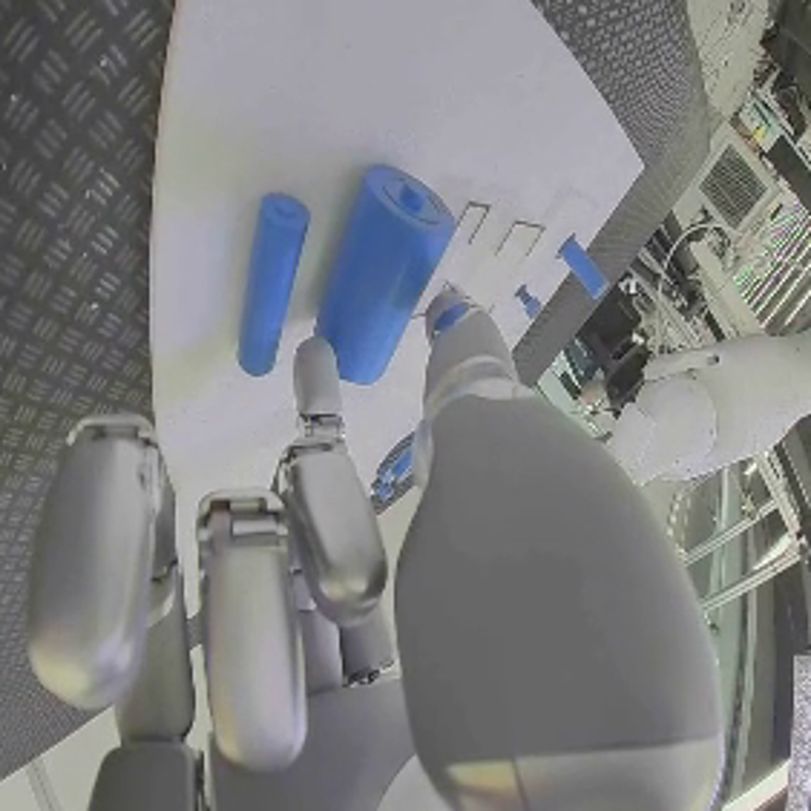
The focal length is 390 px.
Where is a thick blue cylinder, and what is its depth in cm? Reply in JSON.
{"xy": [283, 222], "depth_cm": 9.4}
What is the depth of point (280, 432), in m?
0.20
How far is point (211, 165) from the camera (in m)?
0.08
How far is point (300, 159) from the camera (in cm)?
9.8
